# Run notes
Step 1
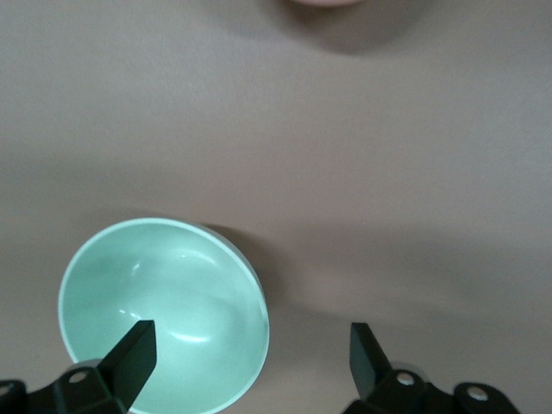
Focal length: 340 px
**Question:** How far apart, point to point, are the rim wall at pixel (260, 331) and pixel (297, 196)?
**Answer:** 0.095m

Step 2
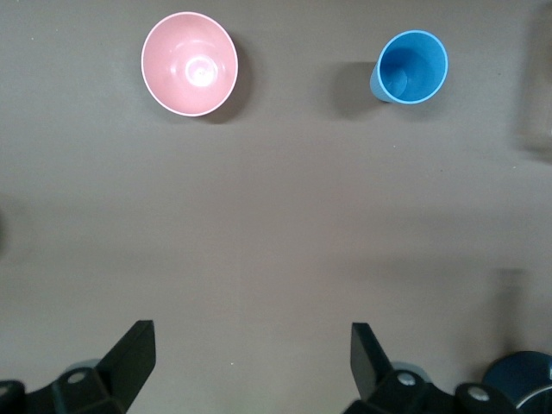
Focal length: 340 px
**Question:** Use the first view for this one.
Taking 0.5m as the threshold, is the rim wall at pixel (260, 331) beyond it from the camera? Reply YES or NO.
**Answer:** NO

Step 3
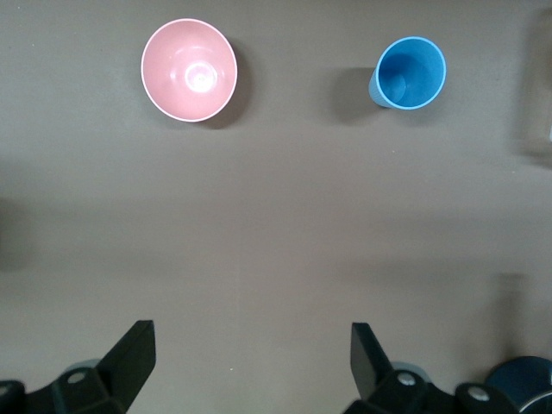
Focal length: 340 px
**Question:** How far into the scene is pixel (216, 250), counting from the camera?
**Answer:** 0.564m

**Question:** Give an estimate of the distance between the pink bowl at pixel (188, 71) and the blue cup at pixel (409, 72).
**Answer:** 0.325m

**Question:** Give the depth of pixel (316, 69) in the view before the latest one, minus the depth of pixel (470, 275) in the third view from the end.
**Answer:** 0.265m

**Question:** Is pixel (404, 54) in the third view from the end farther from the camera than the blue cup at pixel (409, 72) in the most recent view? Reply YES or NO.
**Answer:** NO

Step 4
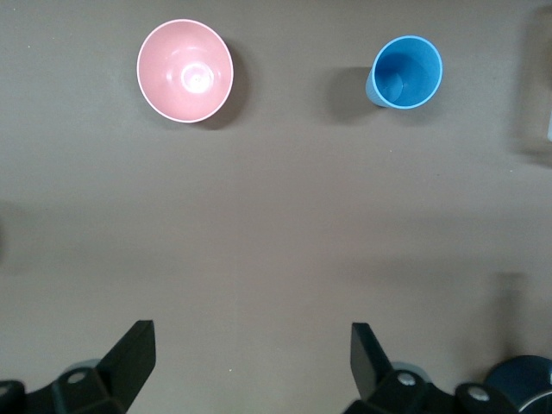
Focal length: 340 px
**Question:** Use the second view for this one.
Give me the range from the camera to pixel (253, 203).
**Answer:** 0.547m

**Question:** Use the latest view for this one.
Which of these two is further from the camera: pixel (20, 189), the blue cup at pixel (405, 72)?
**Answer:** pixel (20, 189)

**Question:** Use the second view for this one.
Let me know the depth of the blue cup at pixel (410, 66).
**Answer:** 0.468m

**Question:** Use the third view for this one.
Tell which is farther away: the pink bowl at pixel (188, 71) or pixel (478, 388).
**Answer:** the pink bowl at pixel (188, 71)

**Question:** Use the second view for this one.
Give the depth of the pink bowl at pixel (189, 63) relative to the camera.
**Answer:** 0.502m

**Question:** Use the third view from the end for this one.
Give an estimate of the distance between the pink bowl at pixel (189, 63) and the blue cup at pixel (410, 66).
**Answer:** 0.324m

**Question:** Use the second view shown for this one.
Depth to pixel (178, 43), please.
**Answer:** 0.484m

